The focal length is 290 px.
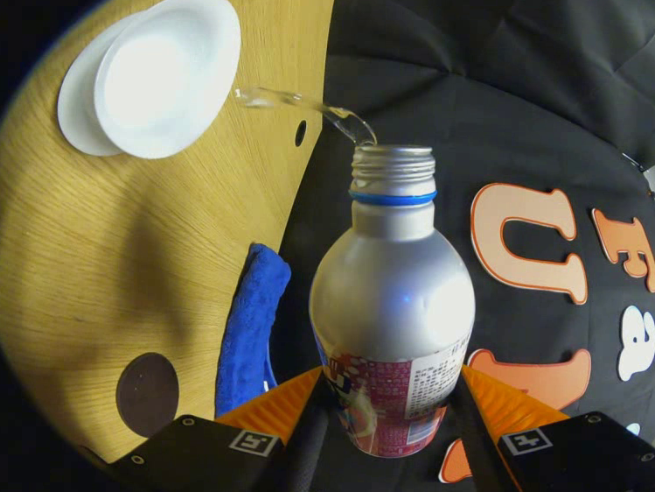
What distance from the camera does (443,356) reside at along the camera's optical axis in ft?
0.278

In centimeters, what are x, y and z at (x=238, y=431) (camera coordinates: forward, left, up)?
(7.7, 3.7, -7.3)

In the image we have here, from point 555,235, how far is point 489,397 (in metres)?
0.679

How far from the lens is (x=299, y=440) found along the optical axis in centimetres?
8.0

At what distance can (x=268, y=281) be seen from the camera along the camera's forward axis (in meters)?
0.465

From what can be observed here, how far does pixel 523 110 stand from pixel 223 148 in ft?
3.187

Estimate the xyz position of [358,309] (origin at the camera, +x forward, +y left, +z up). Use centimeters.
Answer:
(8.6, -0.9, -2.2)

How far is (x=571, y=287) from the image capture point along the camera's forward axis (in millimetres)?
469

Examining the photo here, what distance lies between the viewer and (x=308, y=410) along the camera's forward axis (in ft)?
0.334

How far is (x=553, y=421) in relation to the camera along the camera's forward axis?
0.059 m

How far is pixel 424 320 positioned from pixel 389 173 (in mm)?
52

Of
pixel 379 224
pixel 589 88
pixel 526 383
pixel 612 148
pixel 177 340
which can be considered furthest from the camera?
pixel 612 148

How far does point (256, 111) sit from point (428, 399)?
402 millimetres

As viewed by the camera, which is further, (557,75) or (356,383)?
(557,75)

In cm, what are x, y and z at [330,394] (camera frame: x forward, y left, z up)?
(12.6, 0.2, -8.5)

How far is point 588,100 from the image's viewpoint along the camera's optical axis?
1.851 ft

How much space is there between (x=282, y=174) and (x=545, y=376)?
0.720 meters

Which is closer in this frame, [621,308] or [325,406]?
[325,406]

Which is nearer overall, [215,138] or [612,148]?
[215,138]

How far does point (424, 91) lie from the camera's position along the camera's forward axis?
750 mm

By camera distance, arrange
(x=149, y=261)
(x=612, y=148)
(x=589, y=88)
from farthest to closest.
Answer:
1. (x=612, y=148)
2. (x=589, y=88)
3. (x=149, y=261)

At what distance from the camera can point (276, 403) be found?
0.107m
